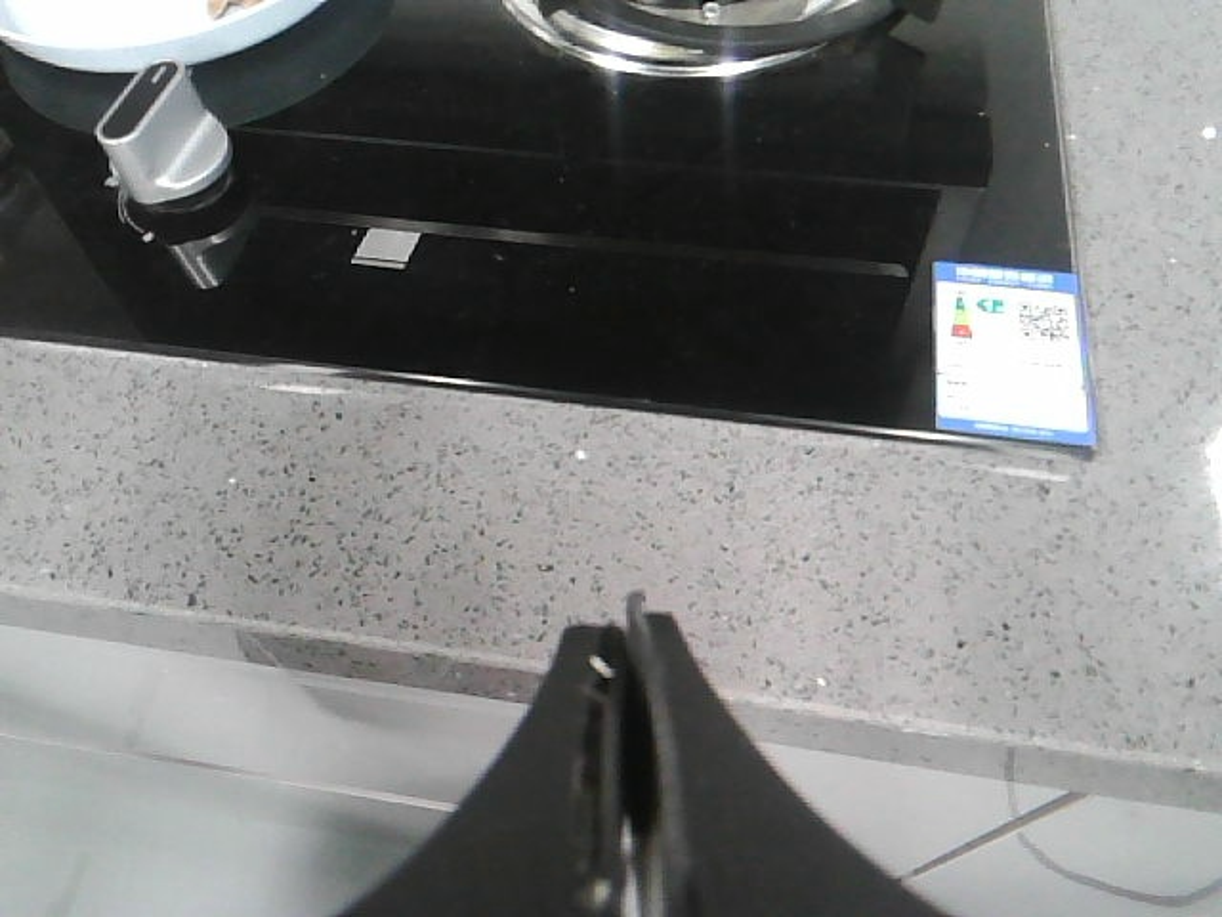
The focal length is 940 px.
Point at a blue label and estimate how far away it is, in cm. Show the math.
Location: (1014, 354)
Edges: (934, 355), (1089, 355)
Size in the image = 1089 - 934 = 155 px
Actual size: about 4.6 cm
Distance from the camera = focal length * actual size / size in the image = 940 * 4.6 / 155 = 27.9 cm
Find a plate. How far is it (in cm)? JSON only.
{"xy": [142, 29], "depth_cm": 38.8}
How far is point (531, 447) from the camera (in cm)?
29.1
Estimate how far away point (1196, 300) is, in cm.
31.0
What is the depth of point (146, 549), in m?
0.28
